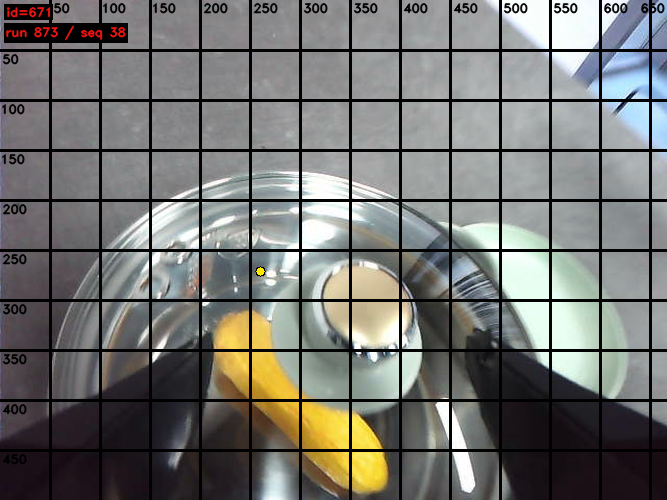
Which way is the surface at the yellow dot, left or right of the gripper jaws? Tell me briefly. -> Left, judging by the image.
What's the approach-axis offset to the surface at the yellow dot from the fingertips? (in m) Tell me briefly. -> It's 0.187 meters.
